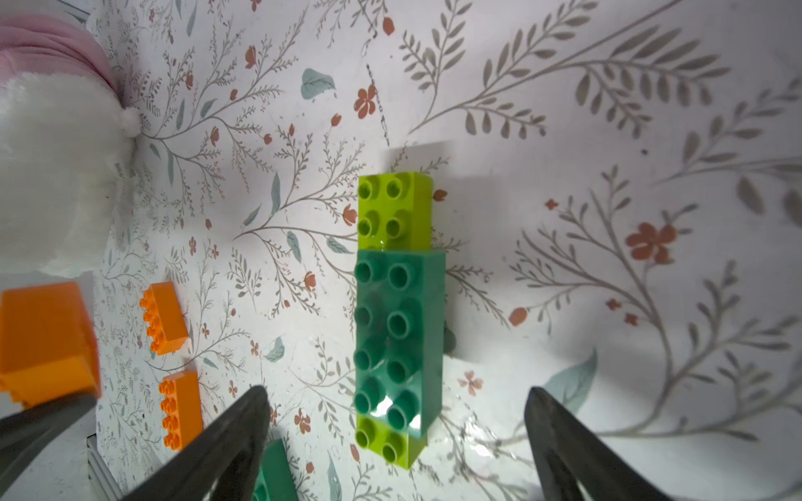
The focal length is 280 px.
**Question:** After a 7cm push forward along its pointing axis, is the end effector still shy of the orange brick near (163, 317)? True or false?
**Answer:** True

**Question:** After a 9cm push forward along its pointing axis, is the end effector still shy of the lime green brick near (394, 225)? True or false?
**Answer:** False

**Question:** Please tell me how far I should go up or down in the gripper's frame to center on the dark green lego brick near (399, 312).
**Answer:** Up 2.3cm

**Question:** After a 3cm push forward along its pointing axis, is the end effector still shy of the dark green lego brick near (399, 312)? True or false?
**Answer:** False

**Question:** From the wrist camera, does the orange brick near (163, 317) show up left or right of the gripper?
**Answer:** left

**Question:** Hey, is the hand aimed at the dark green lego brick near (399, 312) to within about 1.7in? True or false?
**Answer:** True

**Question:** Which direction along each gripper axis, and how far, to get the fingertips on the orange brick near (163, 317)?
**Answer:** Left 24.4cm / down 10.3cm / forward 16.2cm

